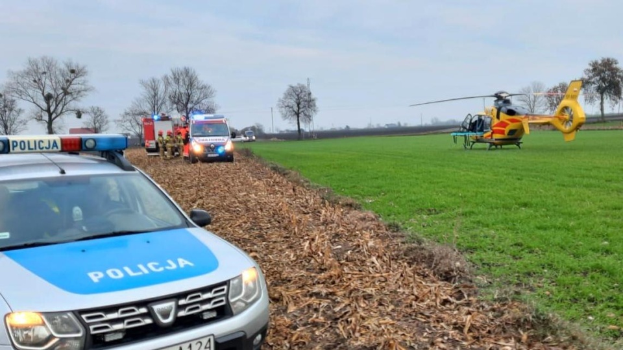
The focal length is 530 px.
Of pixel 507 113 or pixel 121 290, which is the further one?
pixel 507 113

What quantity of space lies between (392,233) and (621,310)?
4.00 meters

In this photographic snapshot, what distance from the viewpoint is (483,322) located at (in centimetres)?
483

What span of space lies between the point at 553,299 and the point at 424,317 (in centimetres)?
141

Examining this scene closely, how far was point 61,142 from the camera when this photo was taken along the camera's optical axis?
536 cm

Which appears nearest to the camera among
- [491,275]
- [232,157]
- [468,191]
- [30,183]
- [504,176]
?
[30,183]

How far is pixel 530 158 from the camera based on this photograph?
74.9ft

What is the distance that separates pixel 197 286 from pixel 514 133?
29.2 meters

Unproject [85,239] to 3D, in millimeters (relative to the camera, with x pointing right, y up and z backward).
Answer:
(-1783, -511, -4168)

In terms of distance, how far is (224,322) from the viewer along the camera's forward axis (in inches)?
138

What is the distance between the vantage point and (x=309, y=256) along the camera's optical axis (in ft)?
23.8

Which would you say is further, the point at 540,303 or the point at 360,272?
the point at 360,272

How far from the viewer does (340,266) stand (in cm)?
675

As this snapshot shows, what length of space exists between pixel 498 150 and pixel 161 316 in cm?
2954

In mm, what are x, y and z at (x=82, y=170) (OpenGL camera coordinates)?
(-2157, 46, -4969)

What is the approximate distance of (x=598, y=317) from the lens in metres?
4.88

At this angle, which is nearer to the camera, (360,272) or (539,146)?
(360,272)

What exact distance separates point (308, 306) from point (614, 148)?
26.3 m

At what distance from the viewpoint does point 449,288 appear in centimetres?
577

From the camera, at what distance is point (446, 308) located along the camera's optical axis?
5.24 m

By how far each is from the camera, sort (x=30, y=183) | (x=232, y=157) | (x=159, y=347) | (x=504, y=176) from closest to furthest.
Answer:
(x=159, y=347) < (x=30, y=183) < (x=504, y=176) < (x=232, y=157)

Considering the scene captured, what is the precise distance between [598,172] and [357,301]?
44.3ft

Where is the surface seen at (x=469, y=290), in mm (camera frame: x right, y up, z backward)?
(1705, -1243, -5688)
